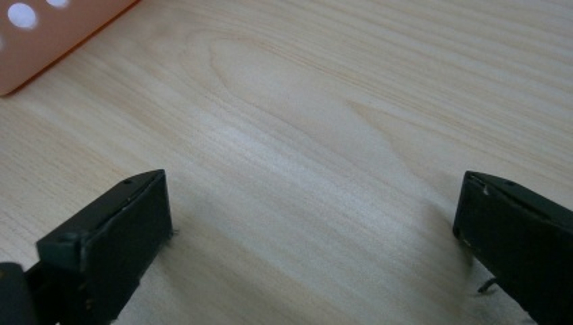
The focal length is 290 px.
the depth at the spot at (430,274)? About 11.2 centimeters from the camera.
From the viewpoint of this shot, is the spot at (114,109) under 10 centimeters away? No.
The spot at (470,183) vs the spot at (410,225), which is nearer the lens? The spot at (470,183) is nearer the lens.
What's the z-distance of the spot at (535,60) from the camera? 15.9 centimeters, roughly.
